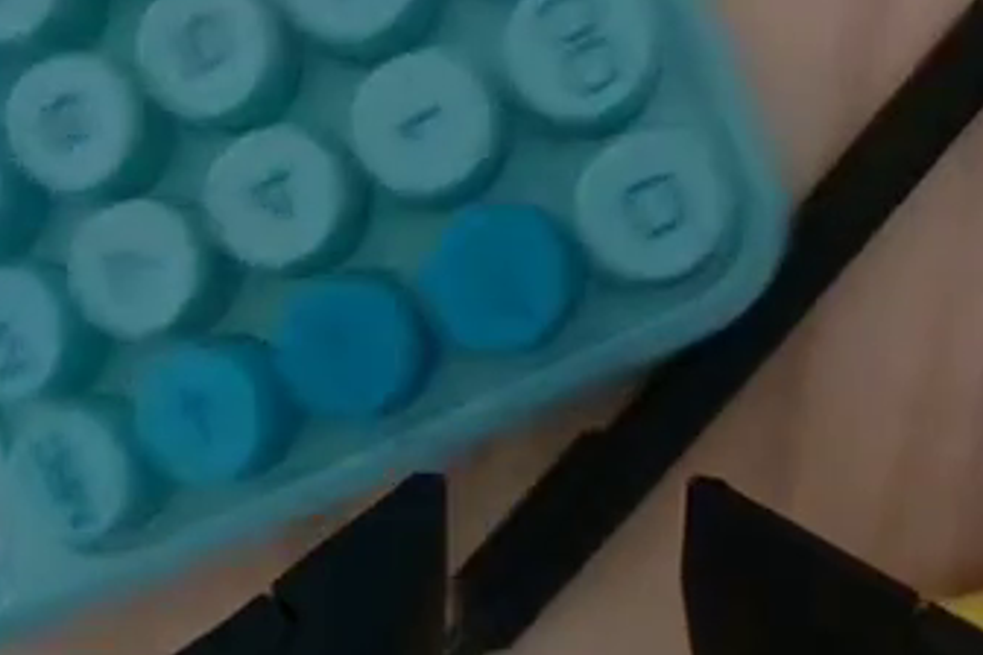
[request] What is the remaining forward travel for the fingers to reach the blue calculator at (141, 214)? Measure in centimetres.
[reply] 1.5 centimetres
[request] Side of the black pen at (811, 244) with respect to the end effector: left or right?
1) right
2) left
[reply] 1) right
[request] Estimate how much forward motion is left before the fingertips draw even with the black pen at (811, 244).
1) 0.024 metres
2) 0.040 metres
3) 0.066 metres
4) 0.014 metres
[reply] 1) 0.024 metres
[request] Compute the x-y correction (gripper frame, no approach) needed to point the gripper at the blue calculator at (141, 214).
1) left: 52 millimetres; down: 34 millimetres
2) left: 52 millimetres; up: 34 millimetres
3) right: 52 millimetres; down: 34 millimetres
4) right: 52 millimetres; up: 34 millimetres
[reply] 2) left: 52 millimetres; up: 34 millimetres
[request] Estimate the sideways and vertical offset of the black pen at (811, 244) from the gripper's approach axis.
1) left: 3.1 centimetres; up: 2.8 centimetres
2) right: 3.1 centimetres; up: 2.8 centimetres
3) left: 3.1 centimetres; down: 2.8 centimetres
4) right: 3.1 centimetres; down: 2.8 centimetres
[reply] 2) right: 3.1 centimetres; up: 2.8 centimetres
